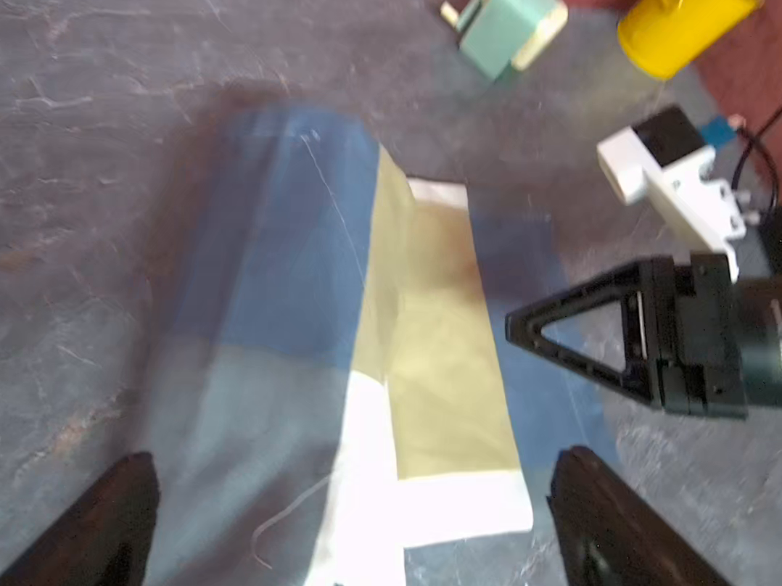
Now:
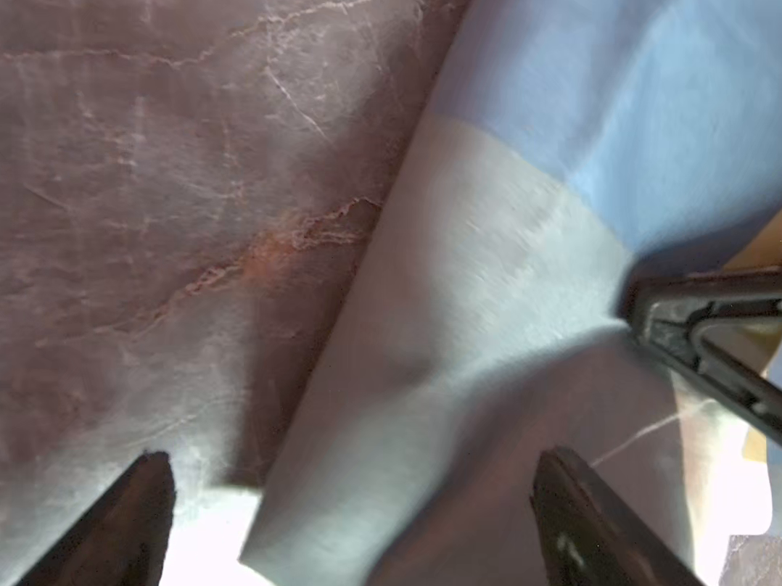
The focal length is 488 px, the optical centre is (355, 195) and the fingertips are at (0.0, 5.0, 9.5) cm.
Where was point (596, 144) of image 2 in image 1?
[230, 314]
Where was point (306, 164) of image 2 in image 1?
[87, 383]
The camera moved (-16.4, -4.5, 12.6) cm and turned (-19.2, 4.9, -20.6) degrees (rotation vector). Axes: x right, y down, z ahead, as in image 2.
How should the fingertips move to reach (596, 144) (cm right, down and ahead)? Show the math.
Same point in image 1: (230, 314)
Lens distortion: small
Without the rotation = (230, 314) rotated by (19.2, -4.9, 20.6) degrees = (181, 92)
Parallax in x = 181 − 596 = -415 px
Pixels from centre = 181 − 355 = -174 px
Depth = (focal length × move right − pixels from centre × move ahead) / parallax = (488 × (-16.4) − (-174) × 12.6) / (-415) = (-8003.2 − (-2192.4)) / (-415) = -5810.8 / (-415) = 14.0 cm
Right of the camera = (x − centre x) × depth / focal length = (596 − 355) × 14.0 / 488 = 6.9 cm
Down from the camera = (y − centre y) × depth / focal length = (144 − 195) × 14.0 / 488 = -1.5 cm
From the fingertips = (right, down, depth) − fingertips = (6.9, -1.5, 14.0) − (0.0, 5.0, 9.5) = (6.9, -6.5, 4.5) cm
Between the fingers? no
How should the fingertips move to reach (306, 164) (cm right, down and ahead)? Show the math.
Same point in image 1: (87, 383)
Lens distortion: small
Without the rotation = (87, 383) rotated by (19.2, -4.9, 20.6) degrees = (20, 106)
Parallax in x = 20 − 306 = -286 px
Pixels from centre = 20 − 355 = -335 px
Depth = (focal length × move right − pixels from centre × move ahead) / parallax = (488 × (-16.4) − (-335) × 12.6) / (-286) = (-8003.2 − (-4221)) / (-286) = -3782.2 / (-286) = 13.2 cm
Right of the camera = (x − centre x) × depth / focal length = (306 − 355) × 13.2 / 488 = -1.3 cm
Down from the camera = (y − centre y) × depth / focal length = (164 − 195) × 13.2 / 488 = -0.8 cm
From the fingertips = (right, down, depth) − fingertips = (-1.3, -0.8, 13.2) − (0.0, 5.0, 9.5) = (-1.3, -5.8, 3.7) cm
Between the fingers? no
